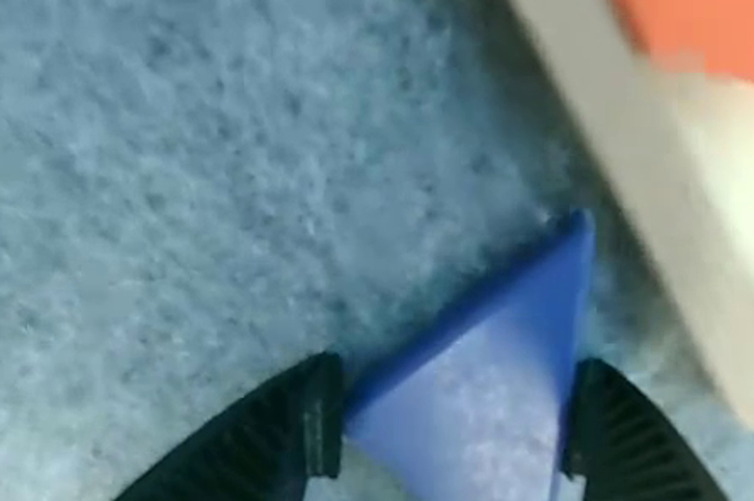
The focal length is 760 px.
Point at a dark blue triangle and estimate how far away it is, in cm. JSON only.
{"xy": [460, 413], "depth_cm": 10.7}
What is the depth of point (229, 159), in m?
0.102
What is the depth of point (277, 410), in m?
0.104
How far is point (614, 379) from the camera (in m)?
0.110
